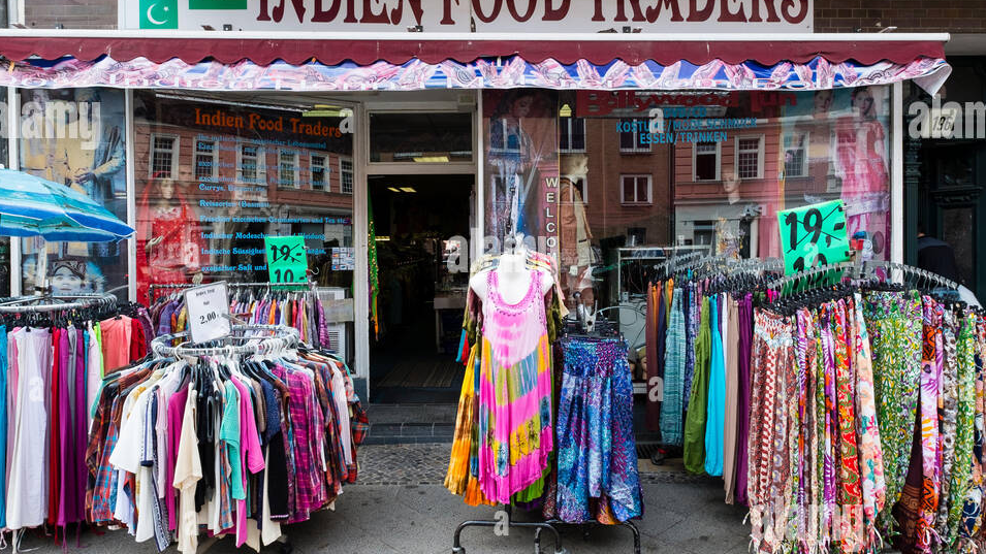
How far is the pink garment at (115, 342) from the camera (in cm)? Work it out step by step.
Opposite edges: (114, 318), (118, 369)
Actual size ≈ 33.2 cm
Size in pixels = √((118 − 114)² + (369 − 318)²) = 51 px
Focal length ≈ 690 px
Depth = focal length × actual size ÷ size in pixels = 690 × 33.2 ÷ 51 = 449.2 cm
